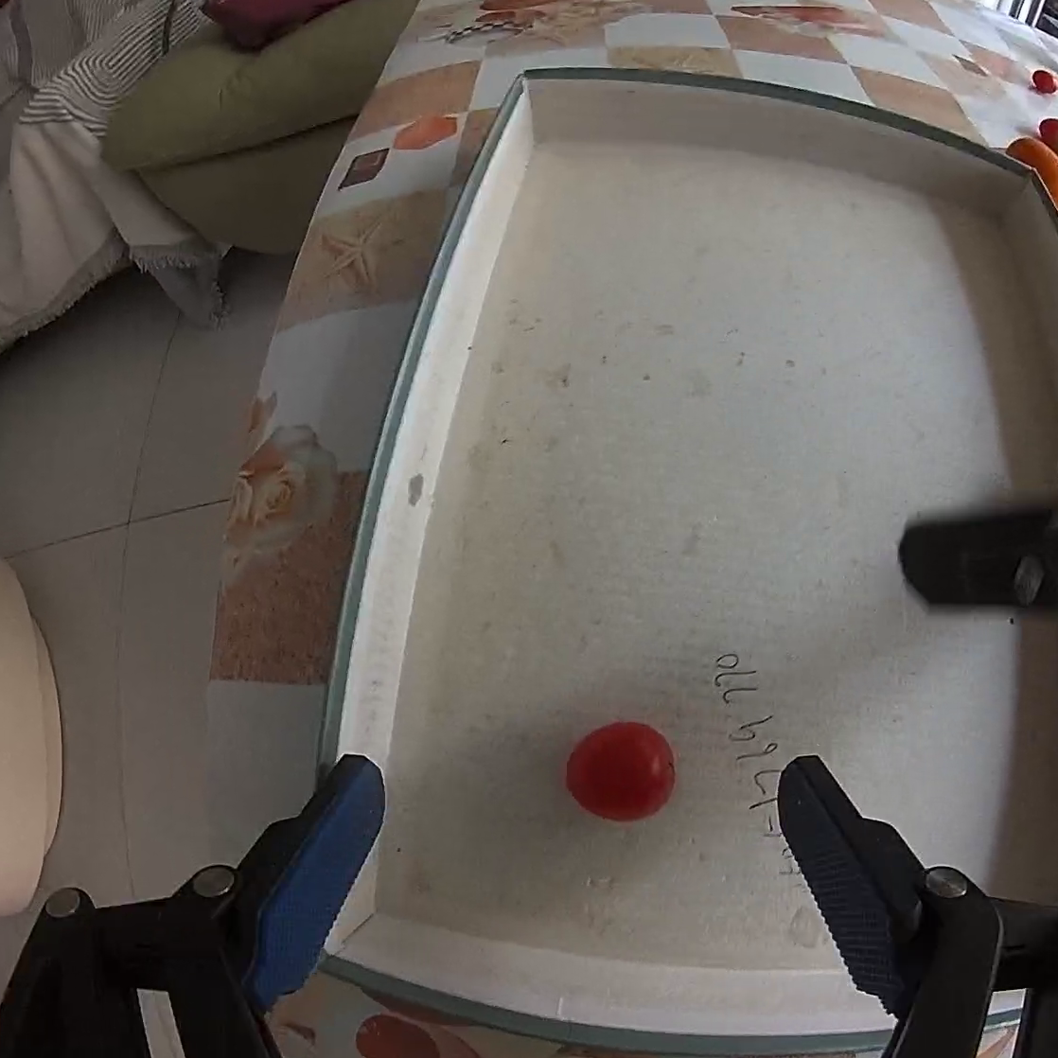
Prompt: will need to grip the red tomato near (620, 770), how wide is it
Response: 2.5 centimetres or so.

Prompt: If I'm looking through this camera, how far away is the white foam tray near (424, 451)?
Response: 14.4 centimetres or so.

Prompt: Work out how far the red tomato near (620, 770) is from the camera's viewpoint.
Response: Roughly 12.7 centimetres from the viewpoint.

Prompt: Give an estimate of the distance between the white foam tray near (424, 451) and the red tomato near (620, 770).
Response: roughly 9.3 centimetres

